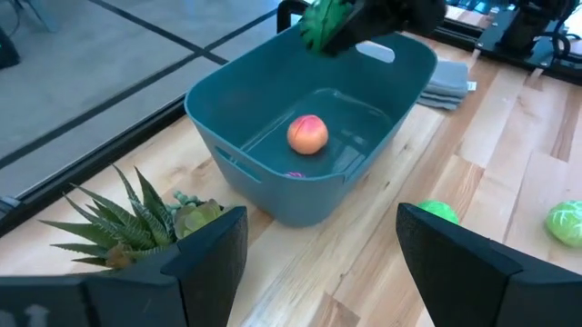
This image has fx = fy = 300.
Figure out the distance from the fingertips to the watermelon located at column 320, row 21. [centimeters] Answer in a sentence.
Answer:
The watermelon located at column 320, row 21 is located 25.5 centimeters from the end effector's fingertips.
